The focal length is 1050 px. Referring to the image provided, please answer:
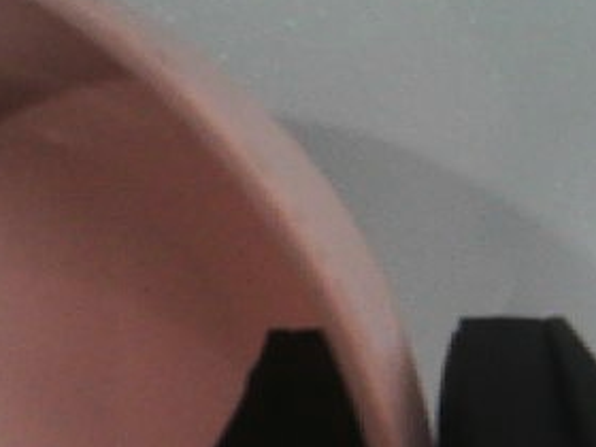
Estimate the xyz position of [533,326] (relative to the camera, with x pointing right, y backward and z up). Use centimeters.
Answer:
(2.5, -10.9, -1.1)

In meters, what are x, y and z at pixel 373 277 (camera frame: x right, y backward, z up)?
(0.010, -0.135, -0.007)

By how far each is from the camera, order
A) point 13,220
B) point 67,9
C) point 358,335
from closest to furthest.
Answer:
point 358,335 → point 67,9 → point 13,220

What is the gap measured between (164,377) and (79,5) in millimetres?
56

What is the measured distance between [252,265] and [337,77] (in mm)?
36

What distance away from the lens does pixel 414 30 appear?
0.160 m

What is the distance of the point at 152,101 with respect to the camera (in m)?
0.141

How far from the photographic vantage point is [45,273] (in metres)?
0.158

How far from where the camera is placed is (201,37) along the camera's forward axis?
6.60 inches

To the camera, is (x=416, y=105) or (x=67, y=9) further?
(x=416, y=105)

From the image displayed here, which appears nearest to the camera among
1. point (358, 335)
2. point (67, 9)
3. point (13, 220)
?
point (358, 335)

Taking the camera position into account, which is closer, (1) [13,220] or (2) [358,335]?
(2) [358,335]

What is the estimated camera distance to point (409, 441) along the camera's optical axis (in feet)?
0.320

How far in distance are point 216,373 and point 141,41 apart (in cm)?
4.9

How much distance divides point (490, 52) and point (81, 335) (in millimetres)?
74

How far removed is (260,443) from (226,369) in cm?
6.0

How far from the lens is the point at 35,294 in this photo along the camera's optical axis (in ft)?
0.520

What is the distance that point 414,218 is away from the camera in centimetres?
16.9

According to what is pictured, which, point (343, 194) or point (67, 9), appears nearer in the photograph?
point (67, 9)

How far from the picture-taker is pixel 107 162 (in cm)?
14.9

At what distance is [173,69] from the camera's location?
14.2 centimetres

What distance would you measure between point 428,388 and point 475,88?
51mm

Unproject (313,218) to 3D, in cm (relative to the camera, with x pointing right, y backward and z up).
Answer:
(0.2, -14.2, 0.1)
